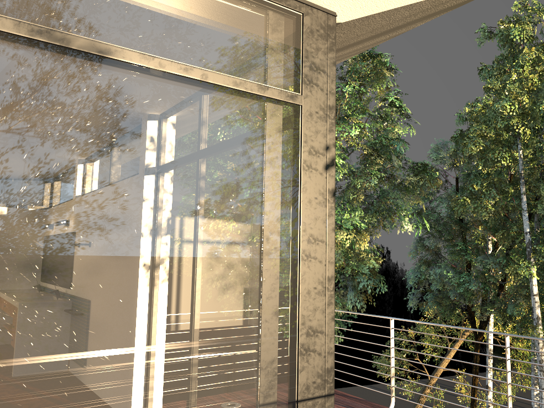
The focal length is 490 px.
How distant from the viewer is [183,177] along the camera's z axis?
1.89 m

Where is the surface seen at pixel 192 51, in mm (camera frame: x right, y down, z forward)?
(-312, -605, 1948)

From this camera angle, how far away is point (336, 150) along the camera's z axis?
9.05 metres

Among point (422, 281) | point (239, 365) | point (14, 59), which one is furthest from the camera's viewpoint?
point (422, 281)

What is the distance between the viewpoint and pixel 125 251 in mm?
1744

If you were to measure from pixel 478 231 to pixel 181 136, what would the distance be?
59.8ft

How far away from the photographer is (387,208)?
11706 mm

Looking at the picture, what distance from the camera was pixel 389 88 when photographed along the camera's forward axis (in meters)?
10.9

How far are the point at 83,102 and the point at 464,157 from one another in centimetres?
1470

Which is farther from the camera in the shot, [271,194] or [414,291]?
[414,291]

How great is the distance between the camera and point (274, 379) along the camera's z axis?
2.04 metres

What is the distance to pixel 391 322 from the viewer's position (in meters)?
4.33

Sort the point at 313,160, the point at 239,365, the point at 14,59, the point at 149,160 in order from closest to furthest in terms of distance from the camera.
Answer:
the point at 14,59 → the point at 149,160 → the point at 239,365 → the point at 313,160

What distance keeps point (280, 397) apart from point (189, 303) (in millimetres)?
579

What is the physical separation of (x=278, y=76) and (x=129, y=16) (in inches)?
26.1

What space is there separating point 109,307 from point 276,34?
4.39 feet

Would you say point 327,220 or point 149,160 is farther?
point 327,220

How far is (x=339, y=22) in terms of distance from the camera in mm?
2497

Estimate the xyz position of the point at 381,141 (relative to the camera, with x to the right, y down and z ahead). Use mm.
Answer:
(2561, -1463, 11236)

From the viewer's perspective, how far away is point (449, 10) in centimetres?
259

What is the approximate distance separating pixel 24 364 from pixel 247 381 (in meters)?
0.81

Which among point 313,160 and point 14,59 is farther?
point 313,160

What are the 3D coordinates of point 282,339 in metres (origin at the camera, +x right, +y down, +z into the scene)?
(0.04, 0.57, 2.07)
